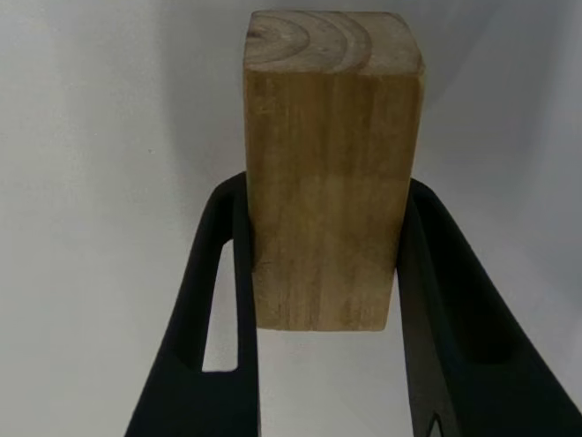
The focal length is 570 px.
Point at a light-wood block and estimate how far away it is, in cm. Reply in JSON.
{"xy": [330, 157], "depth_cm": 9.5}
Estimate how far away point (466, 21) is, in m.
0.117
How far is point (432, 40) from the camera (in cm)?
11.9
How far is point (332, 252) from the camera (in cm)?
10.7
